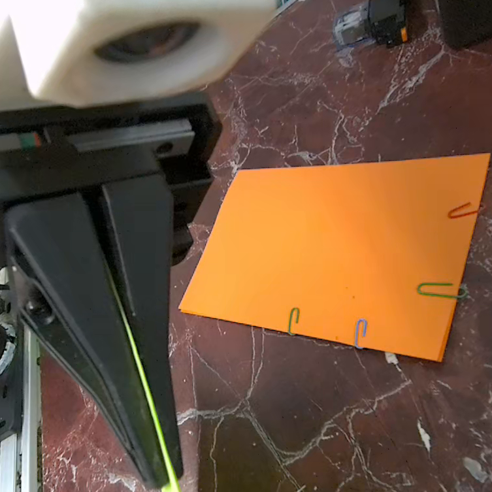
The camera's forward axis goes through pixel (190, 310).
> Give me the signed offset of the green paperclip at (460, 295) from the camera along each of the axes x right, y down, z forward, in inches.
[6.8, -0.2, 10.8]
